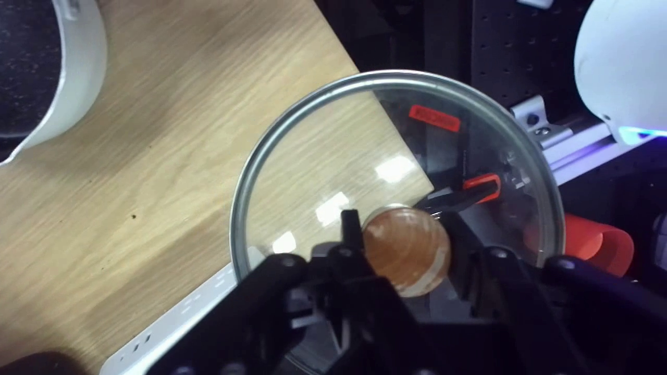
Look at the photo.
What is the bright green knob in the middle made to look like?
The knob isn't green; it is brown and looks like wood.
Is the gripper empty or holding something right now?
The gripper is closed around the knob of a lid.
closer to camera: the surface at (x=323, y=42) or the spot located at (x=84, y=65)?
The spot located at (x=84, y=65)
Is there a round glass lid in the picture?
Yes, there is a round clear glass lid with a metal rim.
